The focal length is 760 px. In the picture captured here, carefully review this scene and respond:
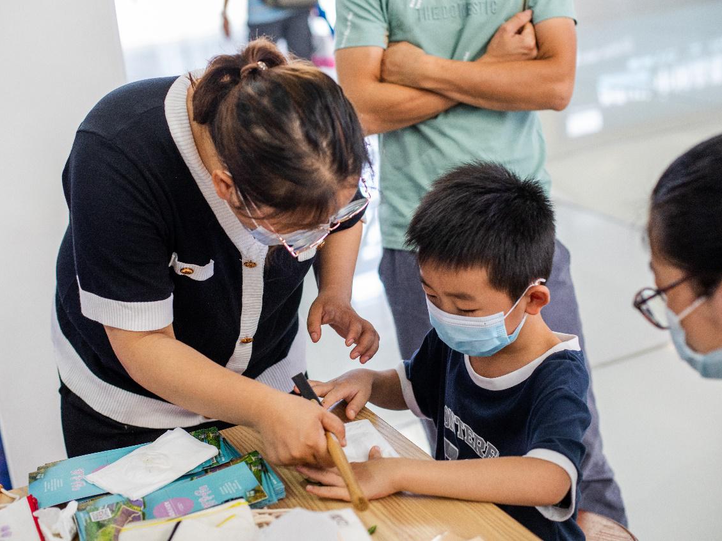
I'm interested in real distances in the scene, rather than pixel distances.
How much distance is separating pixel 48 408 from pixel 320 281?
2.59 feet

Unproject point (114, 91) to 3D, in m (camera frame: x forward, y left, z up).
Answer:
(1.14, 0.37, 0.27)

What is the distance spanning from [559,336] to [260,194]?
0.60 meters

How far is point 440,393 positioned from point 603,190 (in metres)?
3.41

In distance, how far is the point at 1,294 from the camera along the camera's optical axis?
5.40 ft

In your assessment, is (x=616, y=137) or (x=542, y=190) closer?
(x=542, y=190)

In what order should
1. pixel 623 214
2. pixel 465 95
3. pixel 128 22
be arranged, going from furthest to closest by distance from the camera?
pixel 623 214 → pixel 128 22 → pixel 465 95

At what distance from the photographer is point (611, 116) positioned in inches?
186

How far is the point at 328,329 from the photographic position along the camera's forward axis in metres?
2.78

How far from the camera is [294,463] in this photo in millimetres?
1029

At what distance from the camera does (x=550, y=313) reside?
1.62m

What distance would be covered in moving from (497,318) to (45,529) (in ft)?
2.35

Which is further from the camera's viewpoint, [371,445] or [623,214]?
[623,214]

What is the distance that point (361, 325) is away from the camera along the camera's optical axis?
1.35m

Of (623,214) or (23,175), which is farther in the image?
(623,214)

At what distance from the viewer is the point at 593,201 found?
4.42m

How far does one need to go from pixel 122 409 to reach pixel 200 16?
9.53ft

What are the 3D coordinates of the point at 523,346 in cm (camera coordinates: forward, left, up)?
(126, -27, -13)

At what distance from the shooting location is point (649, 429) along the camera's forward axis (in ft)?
8.19

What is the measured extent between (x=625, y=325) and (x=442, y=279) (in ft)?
6.90

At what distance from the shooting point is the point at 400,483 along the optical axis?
3.35 feet

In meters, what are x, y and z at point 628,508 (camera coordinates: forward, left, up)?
(2.17, -0.76, -0.68)

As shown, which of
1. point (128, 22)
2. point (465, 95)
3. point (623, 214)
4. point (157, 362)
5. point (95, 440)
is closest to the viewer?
point (157, 362)
